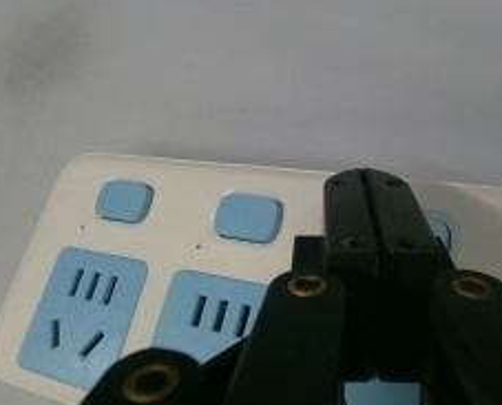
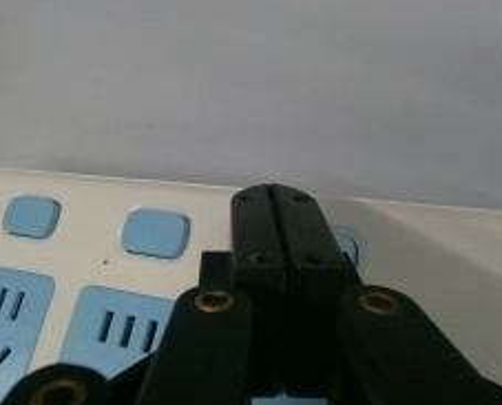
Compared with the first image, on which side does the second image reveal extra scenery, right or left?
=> right
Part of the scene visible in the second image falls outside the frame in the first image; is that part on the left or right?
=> right
